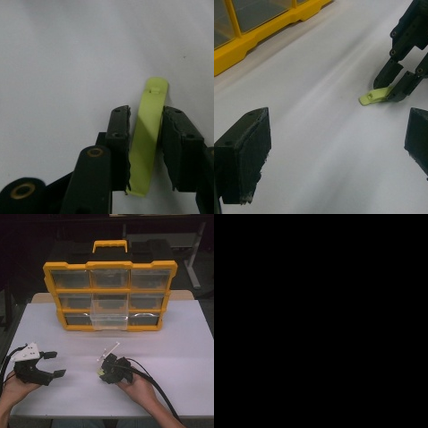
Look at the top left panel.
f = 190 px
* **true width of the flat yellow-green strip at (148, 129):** 1.1 cm
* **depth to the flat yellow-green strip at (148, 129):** 8.9 cm
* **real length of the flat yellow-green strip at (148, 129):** 6.9 cm
